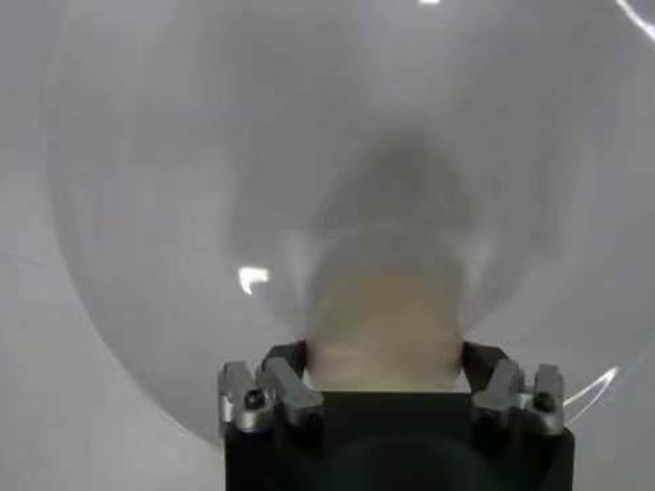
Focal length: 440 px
The z-distance from the camera to pixel (139, 175) is 22.3 cm.
Pixel (43, 390) sits 24.5 cm from the camera.
From the viewpoint of this photo, pixel (64, 211) is 22.0 cm away.
